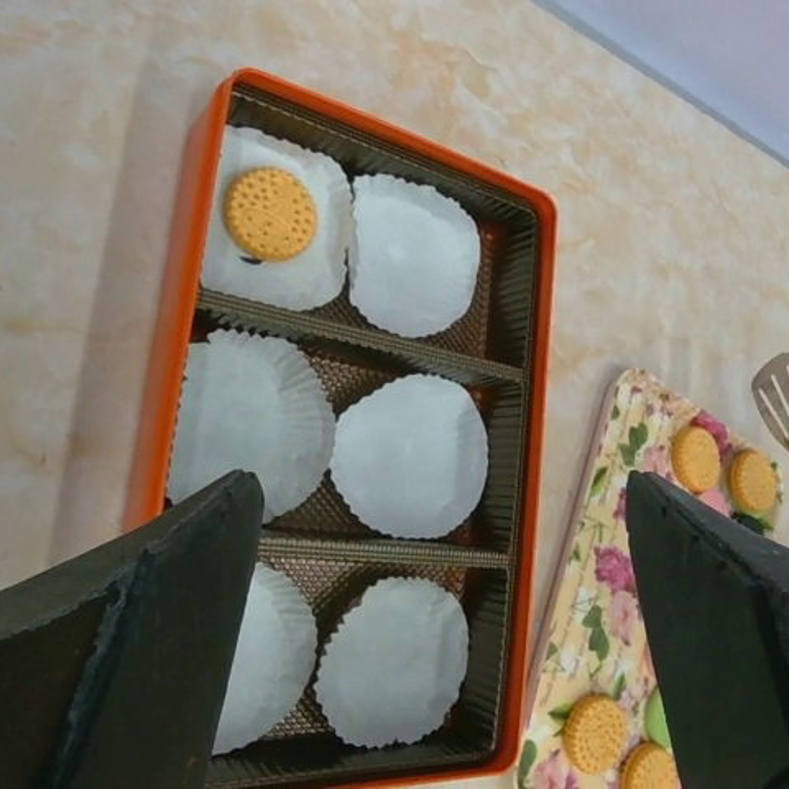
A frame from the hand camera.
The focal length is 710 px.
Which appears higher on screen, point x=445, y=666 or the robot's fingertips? The robot's fingertips are higher in the image.
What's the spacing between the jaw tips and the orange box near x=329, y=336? Looks like 21 centimetres.
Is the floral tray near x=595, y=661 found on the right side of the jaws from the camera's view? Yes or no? yes
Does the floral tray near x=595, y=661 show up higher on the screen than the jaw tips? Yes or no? No.
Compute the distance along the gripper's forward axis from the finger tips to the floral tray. I'd say 9 centimetres.
